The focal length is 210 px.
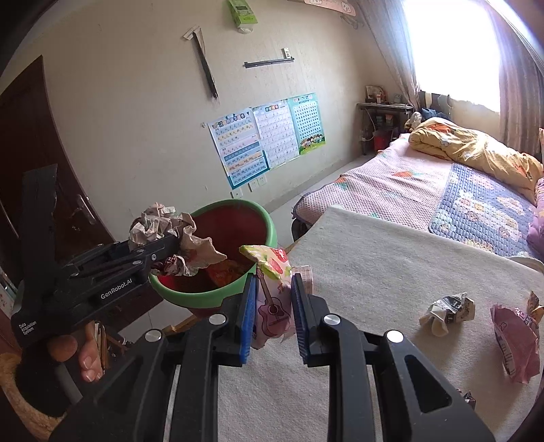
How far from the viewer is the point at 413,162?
1.15m

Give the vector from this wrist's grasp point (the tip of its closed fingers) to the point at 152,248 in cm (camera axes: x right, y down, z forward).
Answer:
(-9.8, -2.1, 2.0)

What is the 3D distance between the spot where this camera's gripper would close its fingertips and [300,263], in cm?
20.4

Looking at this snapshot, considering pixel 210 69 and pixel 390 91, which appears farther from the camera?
pixel 390 91

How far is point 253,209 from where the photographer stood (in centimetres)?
38.6

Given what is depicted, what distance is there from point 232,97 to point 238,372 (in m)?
1.59

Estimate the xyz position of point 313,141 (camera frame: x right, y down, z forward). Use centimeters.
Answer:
(41.5, -87.5, 193.6)

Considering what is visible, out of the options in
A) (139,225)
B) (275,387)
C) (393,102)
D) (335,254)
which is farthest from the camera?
(393,102)

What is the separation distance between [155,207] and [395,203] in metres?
1.00

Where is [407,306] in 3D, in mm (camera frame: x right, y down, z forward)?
(177, 102, 217)

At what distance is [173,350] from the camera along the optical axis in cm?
6.1

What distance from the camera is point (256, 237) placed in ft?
1.34

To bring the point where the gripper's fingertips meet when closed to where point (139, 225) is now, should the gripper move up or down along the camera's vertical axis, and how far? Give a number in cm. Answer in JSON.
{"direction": "up", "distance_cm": 3.9}

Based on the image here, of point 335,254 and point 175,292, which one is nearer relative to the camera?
point 175,292

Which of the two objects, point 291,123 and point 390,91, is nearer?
point 291,123

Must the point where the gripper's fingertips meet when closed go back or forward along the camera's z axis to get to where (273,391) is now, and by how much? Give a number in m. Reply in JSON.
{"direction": "forward", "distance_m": 0.054}

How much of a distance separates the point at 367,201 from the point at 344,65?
2.01 meters

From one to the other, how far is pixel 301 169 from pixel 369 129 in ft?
4.24

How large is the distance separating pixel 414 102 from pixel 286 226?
2194 millimetres

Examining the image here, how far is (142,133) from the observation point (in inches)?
40.73

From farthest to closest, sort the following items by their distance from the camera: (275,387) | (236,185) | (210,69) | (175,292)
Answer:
(236,185) → (210,69) → (175,292) → (275,387)

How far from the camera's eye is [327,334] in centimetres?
7.0

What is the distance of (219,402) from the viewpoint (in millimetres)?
179

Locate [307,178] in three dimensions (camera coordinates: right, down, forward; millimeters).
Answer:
(360, -517, 2069)

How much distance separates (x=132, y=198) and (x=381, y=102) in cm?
294.0

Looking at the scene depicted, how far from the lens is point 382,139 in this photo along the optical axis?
2.25 meters

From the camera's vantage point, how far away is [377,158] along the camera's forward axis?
4.208ft
